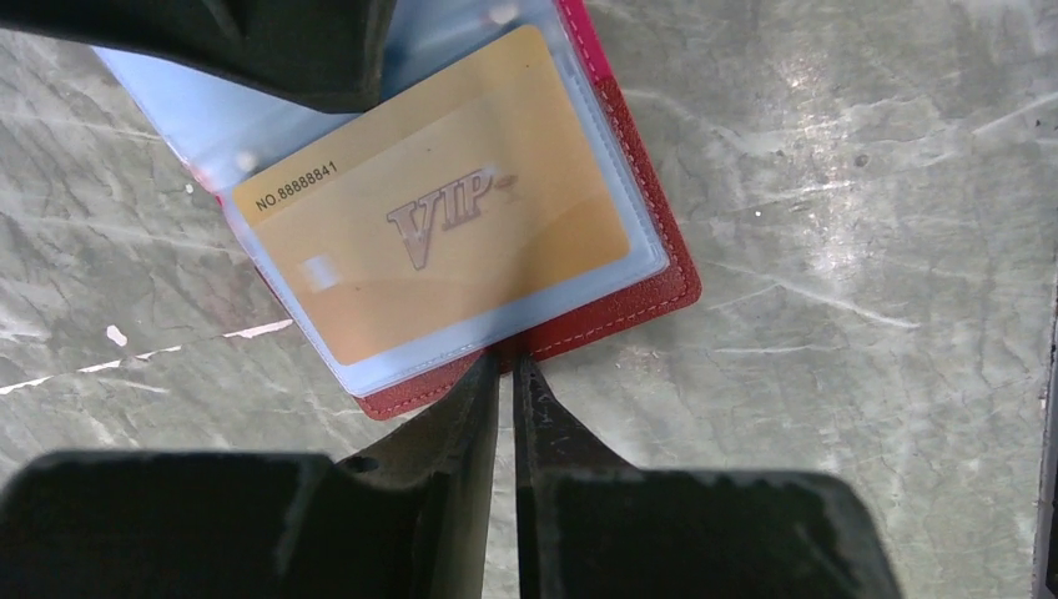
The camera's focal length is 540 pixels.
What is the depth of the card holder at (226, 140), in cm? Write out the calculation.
Actual span ~ 10.0 cm
Opposite edges: (238, 236), (619, 90)
Span in the image = sqrt((619 - 238)**2 + (236 - 90)**2) = 408 px
Depth = focal length * actual span / span in the image = 540 * 10.0 / 408 = 13.2 cm
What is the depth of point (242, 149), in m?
0.129
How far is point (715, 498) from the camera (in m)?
0.033
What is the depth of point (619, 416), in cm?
15.7
